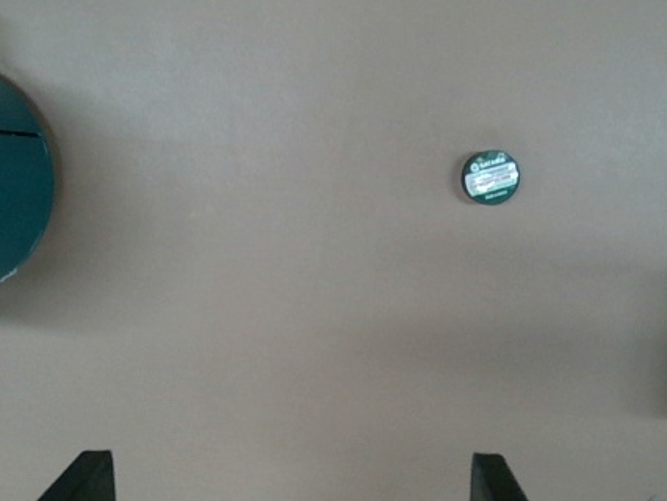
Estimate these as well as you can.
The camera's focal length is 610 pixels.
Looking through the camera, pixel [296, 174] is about 60 centimeters away.
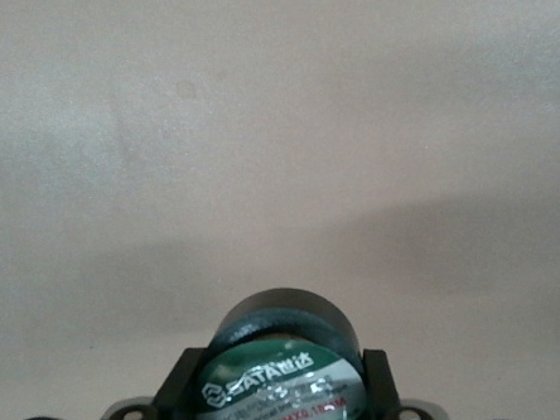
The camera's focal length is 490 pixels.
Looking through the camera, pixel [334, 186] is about 26 centimeters away.
